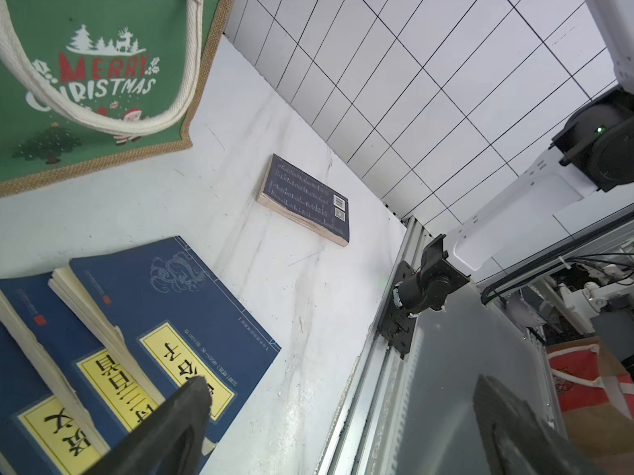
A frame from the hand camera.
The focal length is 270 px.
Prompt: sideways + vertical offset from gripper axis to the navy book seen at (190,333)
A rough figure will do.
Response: Left 143 millimetres, down 112 millimetres

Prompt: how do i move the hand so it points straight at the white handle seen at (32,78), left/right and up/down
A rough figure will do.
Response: Left 192 millimetres, up 93 millimetres

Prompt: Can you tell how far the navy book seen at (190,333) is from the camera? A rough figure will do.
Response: 265 millimetres

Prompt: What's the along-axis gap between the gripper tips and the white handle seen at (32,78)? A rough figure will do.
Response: 132 millimetres

